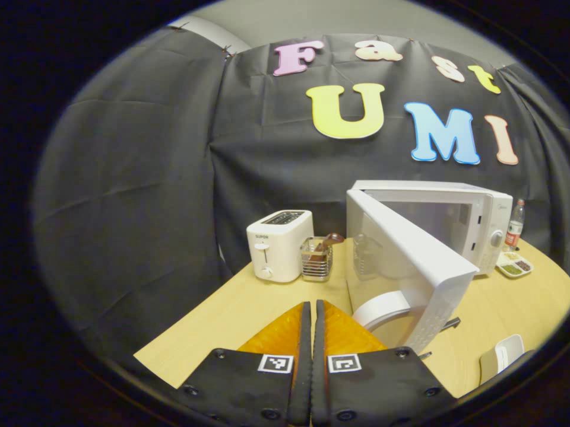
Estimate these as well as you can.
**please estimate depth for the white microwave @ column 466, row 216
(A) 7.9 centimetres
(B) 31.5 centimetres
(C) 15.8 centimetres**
(B) 31.5 centimetres

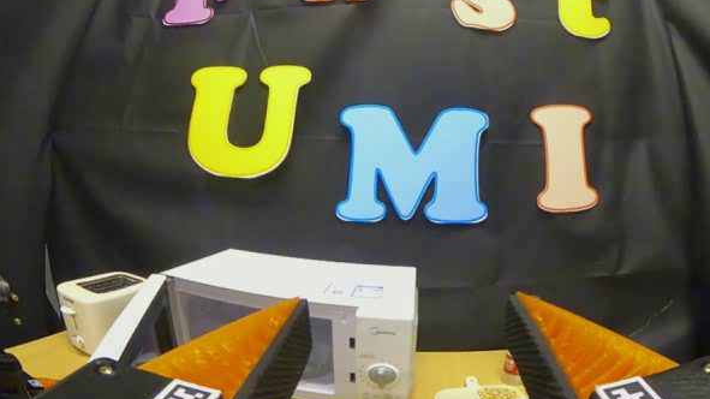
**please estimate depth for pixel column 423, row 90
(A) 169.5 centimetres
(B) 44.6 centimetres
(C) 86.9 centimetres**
(C) 86.9 centimetres

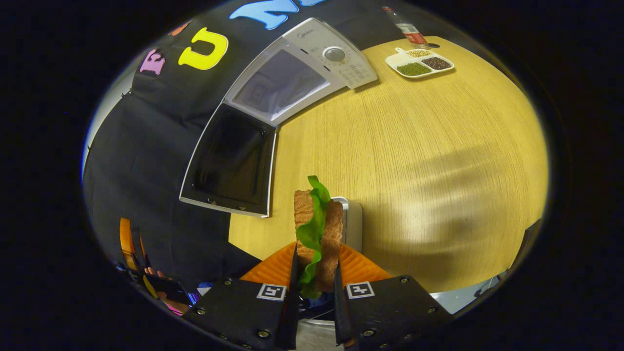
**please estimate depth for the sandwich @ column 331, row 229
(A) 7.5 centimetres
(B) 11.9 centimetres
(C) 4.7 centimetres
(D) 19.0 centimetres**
(B) 11.9 centimetres

